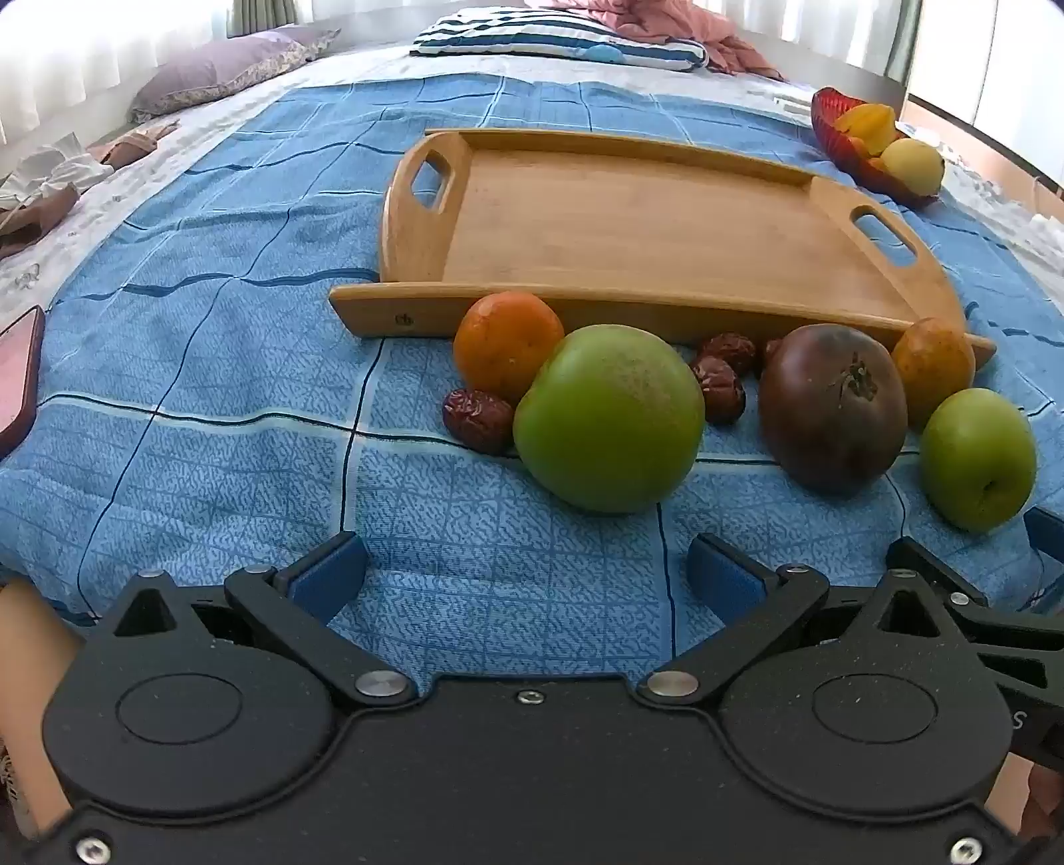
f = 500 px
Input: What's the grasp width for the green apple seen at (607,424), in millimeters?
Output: ~52 mm.
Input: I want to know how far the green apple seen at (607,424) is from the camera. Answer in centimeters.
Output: ~13.2 cm.
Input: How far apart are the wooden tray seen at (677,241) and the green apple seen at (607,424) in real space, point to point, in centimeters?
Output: ~19.3 cm.
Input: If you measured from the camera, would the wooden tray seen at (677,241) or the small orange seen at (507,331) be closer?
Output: The small orange.
